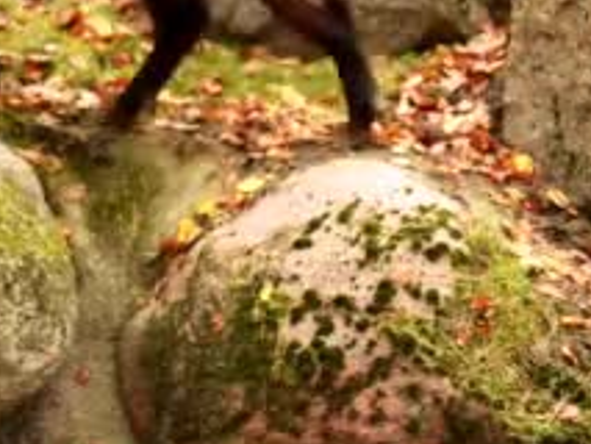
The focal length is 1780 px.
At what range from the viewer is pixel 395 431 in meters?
6.83

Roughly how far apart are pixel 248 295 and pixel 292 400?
19.8 inches

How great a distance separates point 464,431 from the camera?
6.79 m

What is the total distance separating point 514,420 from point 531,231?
1.41 m

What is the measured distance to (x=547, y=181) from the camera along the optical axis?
27.7ft

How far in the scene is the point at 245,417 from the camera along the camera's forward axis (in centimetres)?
712

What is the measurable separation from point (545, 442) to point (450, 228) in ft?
3.30

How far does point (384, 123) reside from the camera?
8.68m

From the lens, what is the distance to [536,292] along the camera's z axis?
23.8ft

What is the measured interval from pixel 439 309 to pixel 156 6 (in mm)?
2378

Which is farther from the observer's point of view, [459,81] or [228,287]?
[459,81]

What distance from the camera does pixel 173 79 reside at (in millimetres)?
9716

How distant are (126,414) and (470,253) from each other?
1605 mm

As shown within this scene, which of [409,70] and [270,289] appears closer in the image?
[270,289]

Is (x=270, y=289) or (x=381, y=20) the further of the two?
(x=381, y=20)

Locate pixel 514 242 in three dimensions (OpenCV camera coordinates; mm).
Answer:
(925, 87, 7601)

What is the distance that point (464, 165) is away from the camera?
8.41 meters

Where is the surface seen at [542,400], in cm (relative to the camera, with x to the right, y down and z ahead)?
(94, 68, 690)

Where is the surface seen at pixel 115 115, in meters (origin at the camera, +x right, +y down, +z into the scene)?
(-0.87, -0.51, 8.53)

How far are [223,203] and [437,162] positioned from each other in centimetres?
108

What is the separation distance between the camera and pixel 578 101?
329 inches
